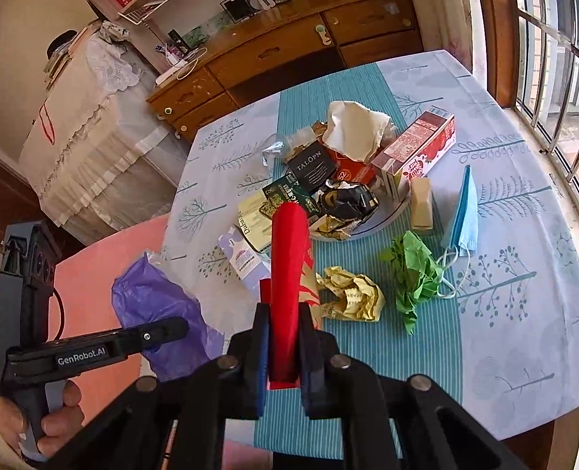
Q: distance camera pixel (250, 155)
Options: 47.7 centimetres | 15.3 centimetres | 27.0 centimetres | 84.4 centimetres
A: 47.7 centimetres
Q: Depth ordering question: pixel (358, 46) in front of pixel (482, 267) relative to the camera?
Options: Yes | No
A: No
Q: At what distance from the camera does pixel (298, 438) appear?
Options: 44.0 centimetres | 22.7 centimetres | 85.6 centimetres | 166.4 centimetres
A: 22.7 centimetres
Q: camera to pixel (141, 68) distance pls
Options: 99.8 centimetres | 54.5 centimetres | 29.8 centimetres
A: 99.8 centimetres
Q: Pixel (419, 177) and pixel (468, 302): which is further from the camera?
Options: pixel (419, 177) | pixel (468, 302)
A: pixel (419, 177)
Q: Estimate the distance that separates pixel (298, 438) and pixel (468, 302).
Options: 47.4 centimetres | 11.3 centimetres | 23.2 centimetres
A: 23.2 centimetres
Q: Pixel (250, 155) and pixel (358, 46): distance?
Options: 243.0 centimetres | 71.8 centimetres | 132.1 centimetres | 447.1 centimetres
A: 71.8 centimetres
